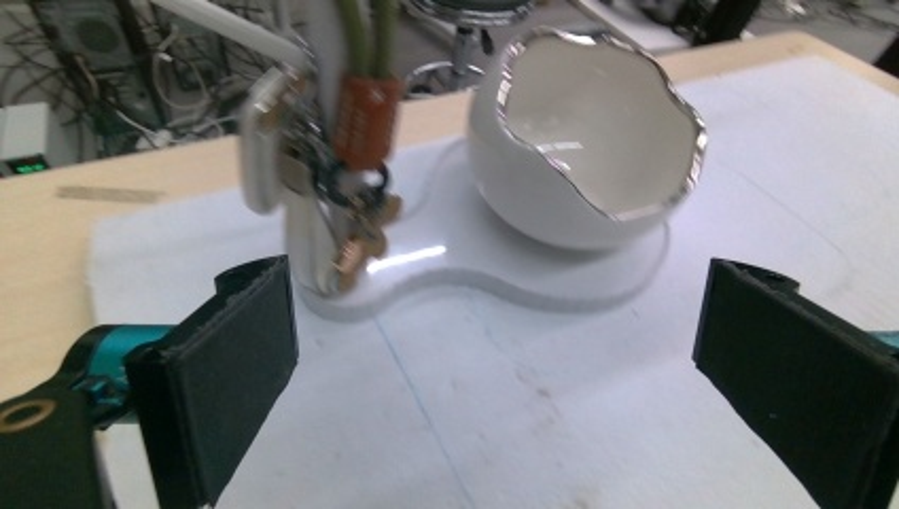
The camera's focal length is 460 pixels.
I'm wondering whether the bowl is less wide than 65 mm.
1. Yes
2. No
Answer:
2.
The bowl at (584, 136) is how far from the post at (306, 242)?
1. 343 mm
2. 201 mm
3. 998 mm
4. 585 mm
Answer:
2.
